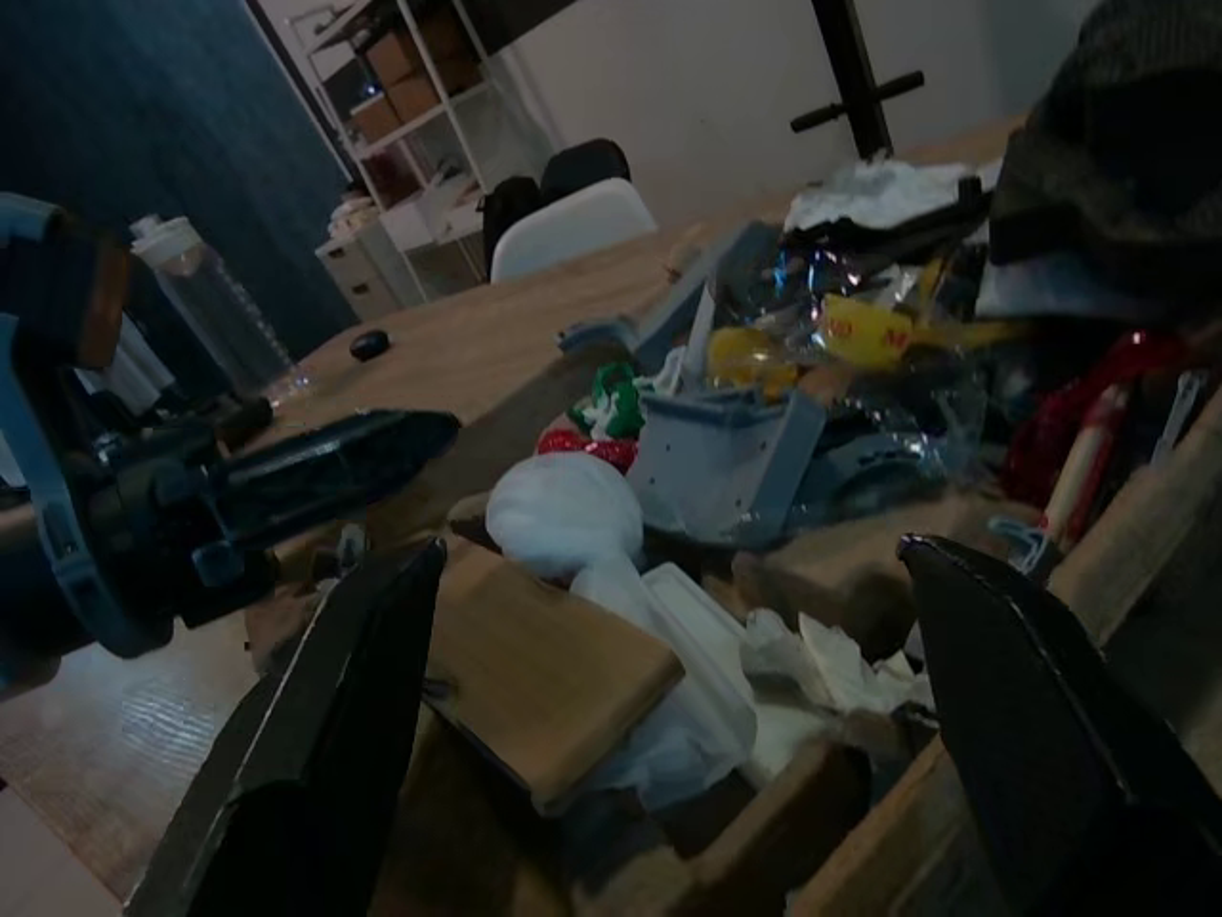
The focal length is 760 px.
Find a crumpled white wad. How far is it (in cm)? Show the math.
Pixel: (566, 516)
Opposite edges: (485, 524), (638, 505)
Size in the image = √((638 − 485)² + (524 − 505)²) = 154 px
True size ≈ 4.4 cm
Depth = focal length × true size / size in the image = 760 × 4.4 / 154 = 21.7 cm
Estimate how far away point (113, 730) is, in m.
0.41
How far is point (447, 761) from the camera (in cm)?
16.0
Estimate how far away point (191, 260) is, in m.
0.81
